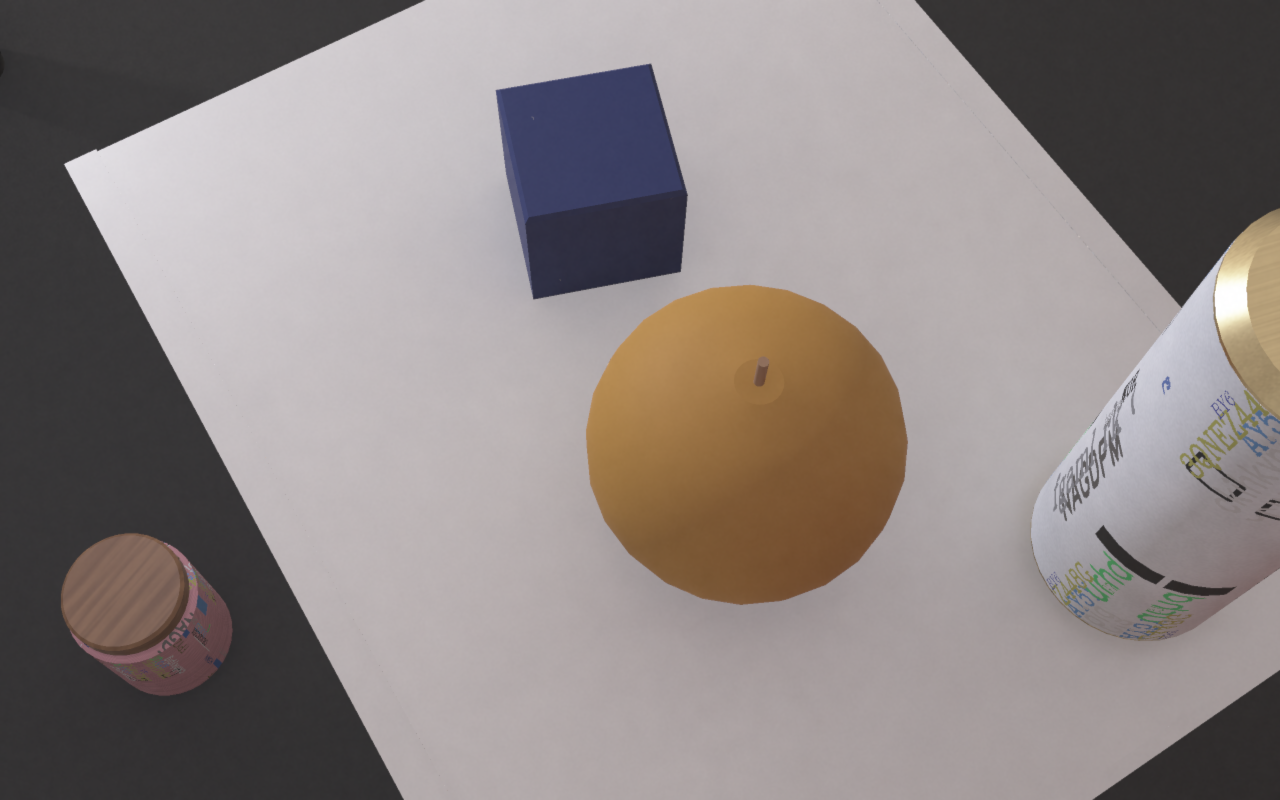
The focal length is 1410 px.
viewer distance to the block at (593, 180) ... 37.0 cm.
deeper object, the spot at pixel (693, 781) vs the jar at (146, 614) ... The jar at (146, 614).
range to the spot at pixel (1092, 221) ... 41.8 cm.
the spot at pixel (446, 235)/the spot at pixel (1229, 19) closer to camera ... The spot at pixel (446, 235).
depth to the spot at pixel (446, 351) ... 39.7 cm.
